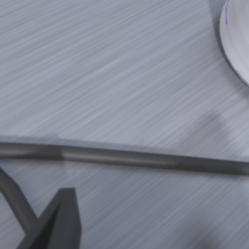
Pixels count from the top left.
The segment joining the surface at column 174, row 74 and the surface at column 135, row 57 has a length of 18 mm.
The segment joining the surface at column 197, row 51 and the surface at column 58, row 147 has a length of 75 mm.
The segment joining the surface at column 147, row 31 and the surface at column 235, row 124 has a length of 56 mm.
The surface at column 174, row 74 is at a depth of 157 mm.
